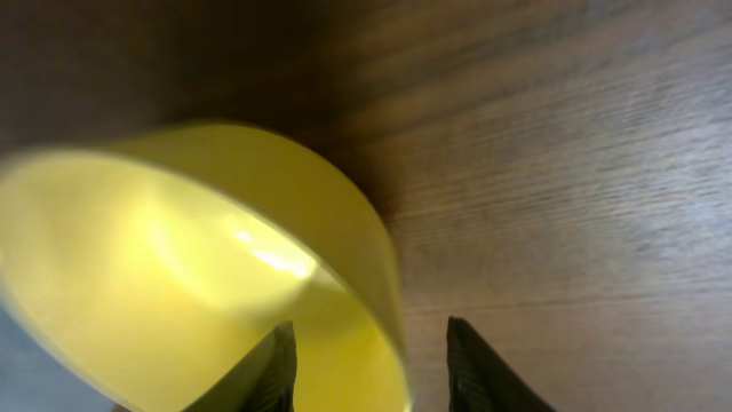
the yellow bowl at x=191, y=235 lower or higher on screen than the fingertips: higher
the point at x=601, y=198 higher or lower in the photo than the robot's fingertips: higher
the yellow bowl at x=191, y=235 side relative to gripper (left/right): left
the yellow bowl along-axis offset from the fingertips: 5.0 centimeters
